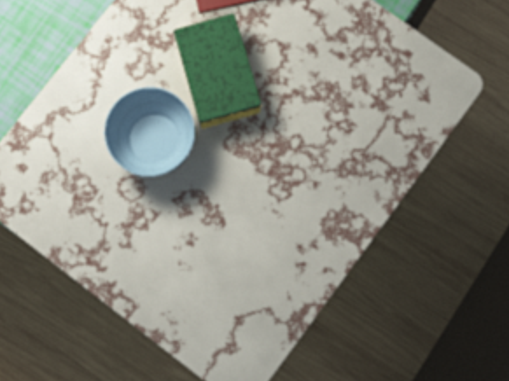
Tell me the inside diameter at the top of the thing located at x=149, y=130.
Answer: 87 mm
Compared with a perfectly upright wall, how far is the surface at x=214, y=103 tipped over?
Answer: 90°
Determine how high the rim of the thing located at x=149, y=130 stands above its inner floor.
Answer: 37 mm
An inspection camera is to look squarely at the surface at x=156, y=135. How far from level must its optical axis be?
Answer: 90°
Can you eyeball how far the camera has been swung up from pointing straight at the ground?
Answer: 8°
